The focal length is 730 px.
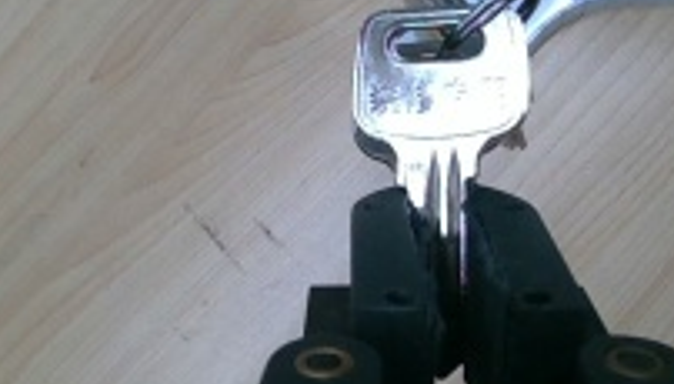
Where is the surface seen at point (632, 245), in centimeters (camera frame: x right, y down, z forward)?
(12.7, 2.3, 30.6)

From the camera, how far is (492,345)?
82mm

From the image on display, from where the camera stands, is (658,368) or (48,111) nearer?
(658,368)

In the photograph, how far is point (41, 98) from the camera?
14.45 inches

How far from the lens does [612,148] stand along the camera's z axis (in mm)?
312

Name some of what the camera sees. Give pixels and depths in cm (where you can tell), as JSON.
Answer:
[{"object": "silver key", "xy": [442, 98], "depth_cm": 10.3}, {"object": "ring", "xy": [498, 1]}]

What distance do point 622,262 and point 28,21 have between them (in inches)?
12.16

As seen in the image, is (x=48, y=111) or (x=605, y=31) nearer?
(x=605, y=31)

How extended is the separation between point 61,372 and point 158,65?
0.155 m

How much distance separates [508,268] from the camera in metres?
0.083

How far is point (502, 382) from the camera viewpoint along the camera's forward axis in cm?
7.8

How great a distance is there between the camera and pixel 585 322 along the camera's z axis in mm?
76

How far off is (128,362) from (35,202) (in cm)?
9.2

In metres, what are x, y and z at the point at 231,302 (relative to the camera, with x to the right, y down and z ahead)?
(-0.048, 0.051, 0.338)

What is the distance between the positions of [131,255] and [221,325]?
0.183 feet

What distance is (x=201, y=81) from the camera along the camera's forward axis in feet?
1.153

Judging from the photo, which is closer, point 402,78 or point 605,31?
point 402,78

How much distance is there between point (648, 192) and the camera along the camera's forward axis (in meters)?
0.307
